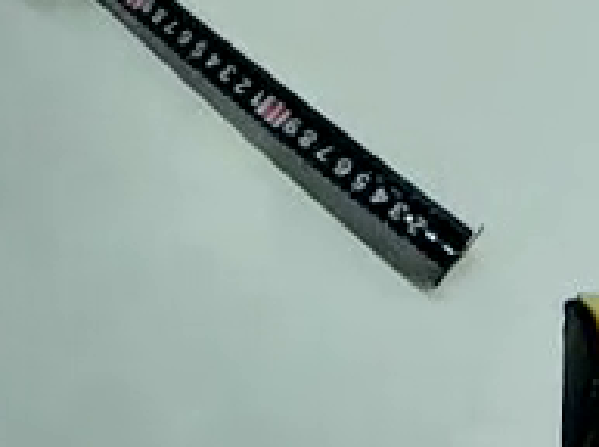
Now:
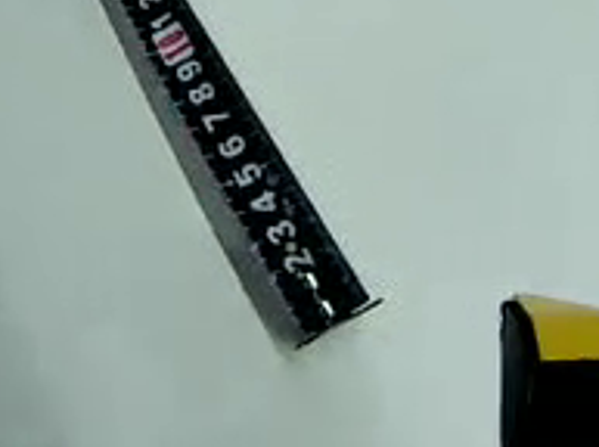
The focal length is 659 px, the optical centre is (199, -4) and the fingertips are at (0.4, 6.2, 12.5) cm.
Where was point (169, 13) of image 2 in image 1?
[261, 91]
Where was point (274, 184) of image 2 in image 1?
[381, 181]
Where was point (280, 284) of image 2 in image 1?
[413, 244]
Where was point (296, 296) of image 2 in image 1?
[427, 249]
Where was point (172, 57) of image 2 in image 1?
[276, 120]
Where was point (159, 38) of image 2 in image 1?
[261, 111]
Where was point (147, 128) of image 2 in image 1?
[273, 176]
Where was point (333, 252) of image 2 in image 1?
[439, 211]
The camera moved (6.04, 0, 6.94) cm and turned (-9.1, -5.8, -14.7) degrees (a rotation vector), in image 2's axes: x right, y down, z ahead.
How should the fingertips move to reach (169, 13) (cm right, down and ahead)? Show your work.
In image 1: (261, 91)
Lens distortion: small
With the camera's turn undone = (261, 91) rotated by (9.1, 5.8, 14.7) degrees = (314, 8)
Disparity in x = 314 - 169 = 145 px
Pixels from centre = 314 - 199 = 115 px
Depth = (focal length · move right - pixels from centre · move ahead) / disparity = (659 · 6.04 - 115 · 6.94) / 145 = (3980.36 - 798.1) / 145 = 3182.26 / 145 = 21.9 cm
Right of the camera = (x - centre x) · depth / focal length = (169 - 199) · 21.9 / 659 = -1.0 cm
Down from the camera = (y - centre y) · depth / focal length = (13 - (-4)) · 21.9 / 659 = 0.6 cm
Offset = (right, down, depth) - fingertips = (-1.0, 0.6, 21.9) - (0.4, 6.2, 12.5) = (-1.4, -5.6, 9.4) cm
Between the fingers? no
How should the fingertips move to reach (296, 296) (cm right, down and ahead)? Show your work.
In image 1: (427, 249)
Lens distortion: too large to triangulate
Estimated depth ≈ 16.2 cm
Right of the camera ≈ 2.6 cm
Down from the camera ≈ 8.0 cm
Offset = (right, down, depth) - fingertips = (2.6, 8.0, 16.2) - (0.4, 6.2, 12.5) = (2.2, 1.8, 3.7) cm
Between the fingers? no
